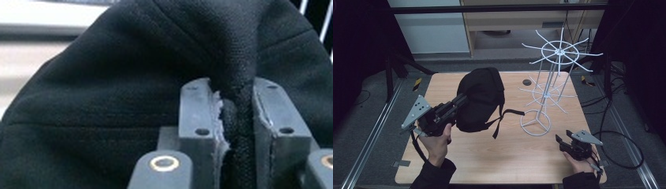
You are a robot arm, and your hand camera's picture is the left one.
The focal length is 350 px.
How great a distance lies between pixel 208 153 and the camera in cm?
8.7

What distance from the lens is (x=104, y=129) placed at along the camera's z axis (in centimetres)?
13.3

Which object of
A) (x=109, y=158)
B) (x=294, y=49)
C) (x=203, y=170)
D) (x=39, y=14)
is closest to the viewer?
(x=203, y=170)

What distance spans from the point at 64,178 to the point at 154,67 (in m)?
0.053

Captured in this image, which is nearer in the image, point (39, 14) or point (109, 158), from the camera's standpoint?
point (109, 158)

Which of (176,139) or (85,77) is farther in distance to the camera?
(85,77)

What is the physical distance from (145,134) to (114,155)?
0.54 inches

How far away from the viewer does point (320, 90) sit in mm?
159

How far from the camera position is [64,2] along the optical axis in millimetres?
1666

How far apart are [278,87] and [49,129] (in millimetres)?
85

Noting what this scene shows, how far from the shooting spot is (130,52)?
0.142 m

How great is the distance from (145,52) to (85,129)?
37mm

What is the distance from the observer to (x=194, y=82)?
0.133m

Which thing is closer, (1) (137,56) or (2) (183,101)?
(2) (183,101)

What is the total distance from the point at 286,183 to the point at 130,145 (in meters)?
0.064

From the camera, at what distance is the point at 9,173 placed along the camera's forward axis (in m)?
0.134

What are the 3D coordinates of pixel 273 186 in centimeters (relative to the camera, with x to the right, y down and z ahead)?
(2.6, 2.2, 8.5)

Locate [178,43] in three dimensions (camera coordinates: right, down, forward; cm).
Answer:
(0.5, -1.9, 13.4)

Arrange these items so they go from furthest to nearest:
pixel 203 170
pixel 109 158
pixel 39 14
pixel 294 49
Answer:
1. pixel 39 14
2. pixel 294 49
3. pixel 109 158
4. pixel 203 170

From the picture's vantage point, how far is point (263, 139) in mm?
89

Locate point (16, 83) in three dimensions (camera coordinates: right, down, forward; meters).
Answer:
(-0.601, -0.043, 1.470)

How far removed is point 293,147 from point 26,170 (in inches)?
3.81

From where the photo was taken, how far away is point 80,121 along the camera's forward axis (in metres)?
0.134
